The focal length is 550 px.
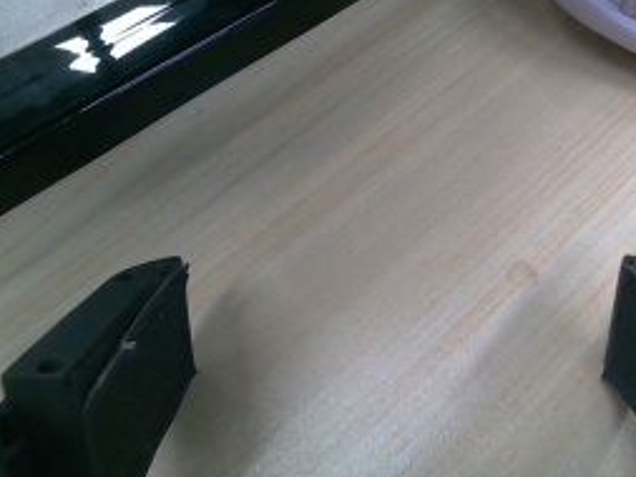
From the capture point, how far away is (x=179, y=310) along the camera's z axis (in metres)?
0.09

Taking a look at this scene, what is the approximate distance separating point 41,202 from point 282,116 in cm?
5.7

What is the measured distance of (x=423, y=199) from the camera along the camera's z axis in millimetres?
119

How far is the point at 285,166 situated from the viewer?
125mm

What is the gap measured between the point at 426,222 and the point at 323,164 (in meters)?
0.03

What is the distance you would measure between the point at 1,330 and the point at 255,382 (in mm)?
51

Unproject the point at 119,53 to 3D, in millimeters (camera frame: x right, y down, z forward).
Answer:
(-45, -42, 129)

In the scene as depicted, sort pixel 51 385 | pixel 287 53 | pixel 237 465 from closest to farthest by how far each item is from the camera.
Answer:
1. pixel 51 385
2. pixel 237 465
3. pixel 287 53

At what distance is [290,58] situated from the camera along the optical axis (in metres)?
0.14

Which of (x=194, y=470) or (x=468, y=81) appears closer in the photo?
(x=194, y=470)

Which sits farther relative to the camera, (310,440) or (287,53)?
(287,53)

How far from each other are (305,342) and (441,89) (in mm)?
74

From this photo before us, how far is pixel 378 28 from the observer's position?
148mm

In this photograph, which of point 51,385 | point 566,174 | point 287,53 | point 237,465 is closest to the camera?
point 51,385

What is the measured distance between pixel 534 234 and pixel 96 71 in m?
0.10

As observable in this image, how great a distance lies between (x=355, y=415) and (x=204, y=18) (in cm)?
9.9

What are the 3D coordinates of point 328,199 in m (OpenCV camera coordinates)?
(0.002, -0.009, 0.120)

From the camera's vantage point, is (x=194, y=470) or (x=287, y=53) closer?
(x=194, y=470)

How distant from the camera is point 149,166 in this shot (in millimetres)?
126

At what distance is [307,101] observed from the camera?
135 mm

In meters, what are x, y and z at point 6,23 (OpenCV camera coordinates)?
(-0.084, -0.058, 0.153)

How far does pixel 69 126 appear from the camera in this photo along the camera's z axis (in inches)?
4.74

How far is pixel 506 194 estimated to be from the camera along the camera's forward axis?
0.392 ft
